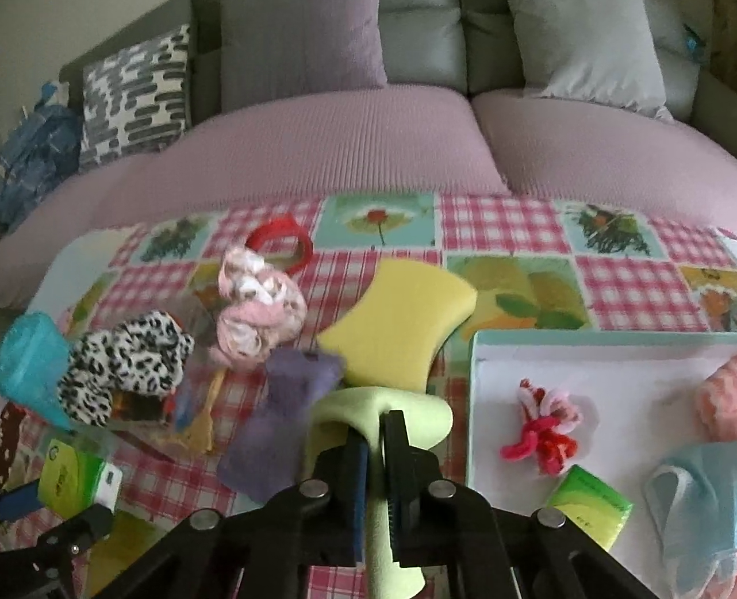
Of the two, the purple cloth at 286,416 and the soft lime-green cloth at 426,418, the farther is the purple cloth.
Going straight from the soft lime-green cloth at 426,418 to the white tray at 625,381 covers 16.1cm.
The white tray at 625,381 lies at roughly 19.0cm from the camera.
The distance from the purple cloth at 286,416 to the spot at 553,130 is 58.0cm.
